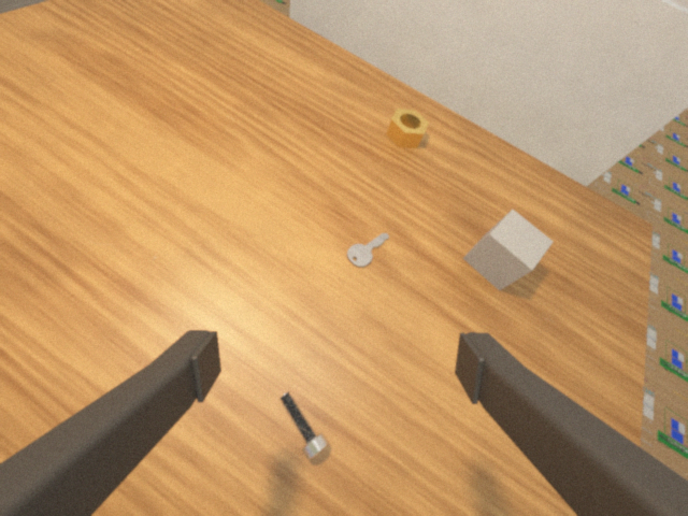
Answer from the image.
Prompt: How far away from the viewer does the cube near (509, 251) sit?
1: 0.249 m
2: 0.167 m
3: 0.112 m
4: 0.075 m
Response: 1

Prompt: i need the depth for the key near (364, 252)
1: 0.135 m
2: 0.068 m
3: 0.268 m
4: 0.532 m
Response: 3

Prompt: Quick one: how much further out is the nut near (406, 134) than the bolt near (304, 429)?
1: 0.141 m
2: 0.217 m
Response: 1

